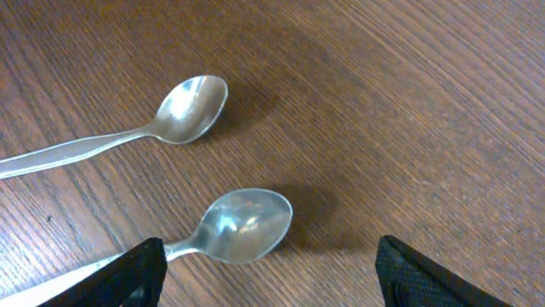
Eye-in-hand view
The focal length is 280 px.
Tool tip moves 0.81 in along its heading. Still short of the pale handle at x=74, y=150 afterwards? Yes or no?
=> Yes
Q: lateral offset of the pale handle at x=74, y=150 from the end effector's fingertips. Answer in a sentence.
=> Laterally, the pale handle at x=74, y=150 lies away from the gripper tips by 4 in to the left.
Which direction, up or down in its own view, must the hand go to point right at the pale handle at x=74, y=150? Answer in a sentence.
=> In the gripper's camera frame, the direction toward the pale handle at x=74, y=150 is up.
